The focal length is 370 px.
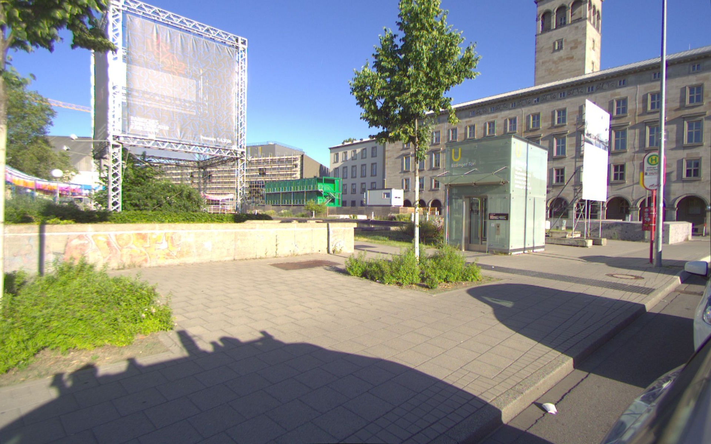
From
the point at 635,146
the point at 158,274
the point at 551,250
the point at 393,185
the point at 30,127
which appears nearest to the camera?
the point at 158,274

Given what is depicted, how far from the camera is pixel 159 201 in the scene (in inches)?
571

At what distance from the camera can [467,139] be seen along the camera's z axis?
14.6 m

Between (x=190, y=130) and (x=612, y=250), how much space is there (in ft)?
59.6

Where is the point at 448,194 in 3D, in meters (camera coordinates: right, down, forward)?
(4.01, -0.91, 15.08)

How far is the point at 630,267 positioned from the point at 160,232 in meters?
12.2

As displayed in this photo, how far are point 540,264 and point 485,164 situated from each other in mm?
4922

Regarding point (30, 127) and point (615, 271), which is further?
point (30, 127)

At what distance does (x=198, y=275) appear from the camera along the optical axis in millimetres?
7254

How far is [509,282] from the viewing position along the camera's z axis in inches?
306

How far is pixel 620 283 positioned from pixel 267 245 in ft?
27.3

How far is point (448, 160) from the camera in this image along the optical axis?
15.2 meters

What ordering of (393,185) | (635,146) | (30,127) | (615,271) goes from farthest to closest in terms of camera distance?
(393,185)
(30,127)
(635,146)
(615,271)

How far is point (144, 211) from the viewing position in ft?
42.9

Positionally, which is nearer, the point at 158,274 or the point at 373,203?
the point at 158,274

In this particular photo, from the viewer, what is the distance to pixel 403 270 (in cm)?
710

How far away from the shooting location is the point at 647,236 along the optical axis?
23.6 metres

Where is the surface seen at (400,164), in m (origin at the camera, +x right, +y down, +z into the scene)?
(10.28, -10.56, 75.47)

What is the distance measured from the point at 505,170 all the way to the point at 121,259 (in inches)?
479

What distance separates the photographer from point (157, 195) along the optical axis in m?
14.4

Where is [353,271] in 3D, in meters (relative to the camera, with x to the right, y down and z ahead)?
(0.07, 1.11, 7.96)

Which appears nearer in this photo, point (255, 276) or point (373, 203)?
point (255, 276)

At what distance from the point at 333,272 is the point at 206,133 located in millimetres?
10433
